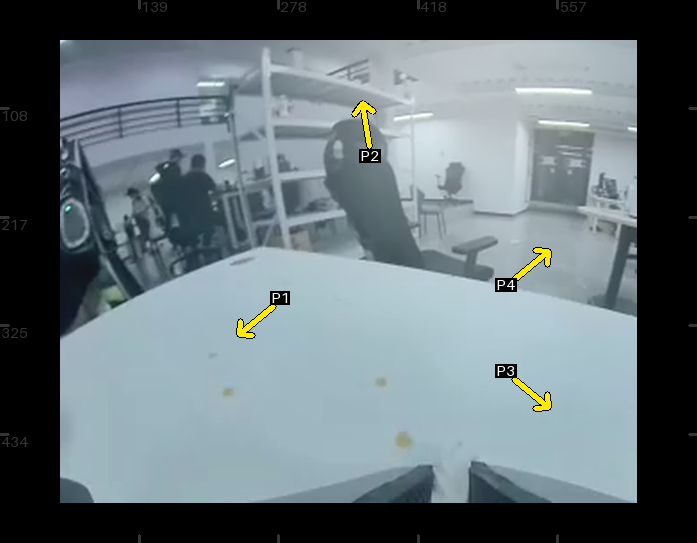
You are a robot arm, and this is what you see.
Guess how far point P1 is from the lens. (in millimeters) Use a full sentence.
Relative to the camera, point P1 sits at a depth of 294mm.

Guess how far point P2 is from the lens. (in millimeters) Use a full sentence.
From where the picture was taken, point P2 is about 3193mm away.

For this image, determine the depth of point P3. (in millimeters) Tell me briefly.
Measured from the camera, point P3 is 117mm away.

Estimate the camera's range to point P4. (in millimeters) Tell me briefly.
The picture puts point P4 at a depth of 3016mm.

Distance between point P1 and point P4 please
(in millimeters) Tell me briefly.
distance from point P1 to point P4 is roughly 3886mm

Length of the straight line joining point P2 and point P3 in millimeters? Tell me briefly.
Between point P2 and point P3, the distance is 3715mm.

